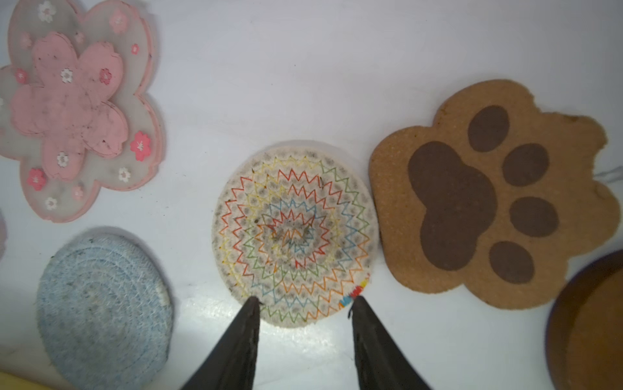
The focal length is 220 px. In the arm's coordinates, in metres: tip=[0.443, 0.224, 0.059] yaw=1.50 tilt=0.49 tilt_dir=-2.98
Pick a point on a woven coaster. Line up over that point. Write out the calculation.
Woven coaster: at (293, 232)
Spot straight below the gripper: (308, 276)
Error right in the image ≈ -0.009 m
Error up in the image ≈ 0.023 m
Image right, in the arm's axes = (cos(yaw), sin(yaw)) = (cos(1.50), sin(1.50)) = (0.071, 0.997)
Image up, in the arm's axes = (-sin(yaw), cos(yaw)) = (-0.997, 0.071)
Move = error right × image right + error up × image up = -0.009 × (0.071, 0.997) + 0.023 × (-0.997, 0.071) = (-0.024, -0.007) m
New position = tip + move = (0.443, 0.224) + (-0.024, -0.007) = (0.419, 0.217) m
Distance to move = √((-0.024)² + (-0.007)²) = 0.025 m
Lined up to begin with (within 0.02 m)? 0.025 ≥ 0.02, so no
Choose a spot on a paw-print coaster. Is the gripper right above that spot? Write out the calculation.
Paw-print coaster: at (488, 188)
Spot straight below the gripper: (308, 276)
Error right in the image ≈ 0.101 m
Error up in the image ≈ 0.047 m
Image right, in the arm's axes = (cos(yaw), sin(yaw)) = (cos(1.50), sin(1.50)) = (0.071, 0.997)
Image up, in the arm's axes = (-sin(yaw), cos(yaw)) = (-0.997, 0.071)
Move = error right × image right + error up × image up = 0.101 × (0.071, 0.997) + 0.047 × (-0.997, 0.071) = (-0.040, 0.104) m
New position = tip + move = (0.443, 0.224) + (-0.040, 0.104) = (0.403, 0.328) m
Distance to move = √((-0.040)² + 0.104²) = 0.111 m
Lined up (within 0.02 m)? 0.111 ≥ 0.02, so no
